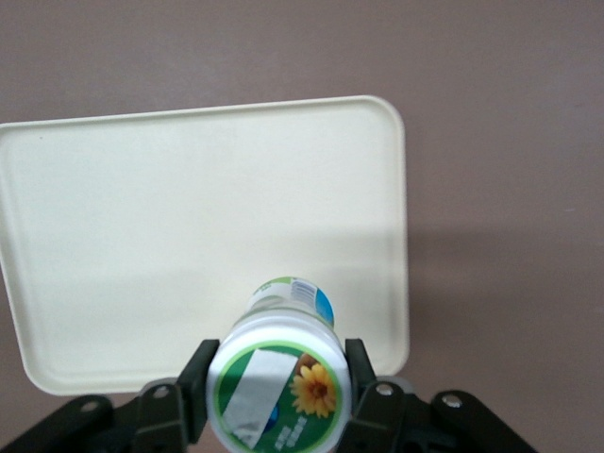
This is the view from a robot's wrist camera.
(1) The green gum at (280, 378) vs the cream tray at (142, 217): is the first one nearer the camera? Format: JSON
Solution: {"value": true}
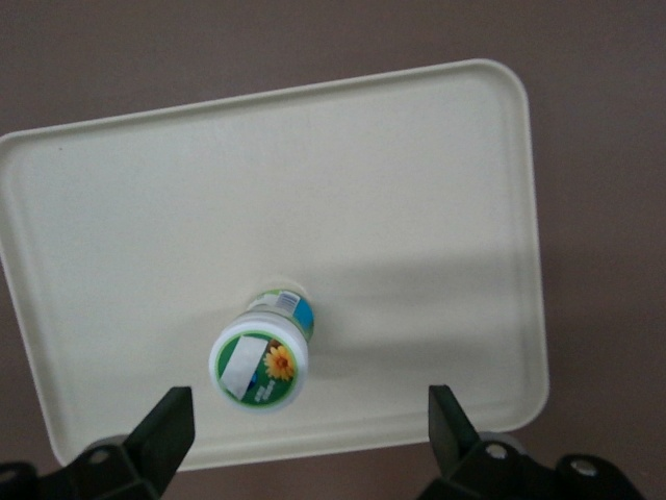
(2) The spot at pixel (440, 117) vs the green gum at (260, 359): is the first one nearer the camera? Format: JSON
Solution: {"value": false}
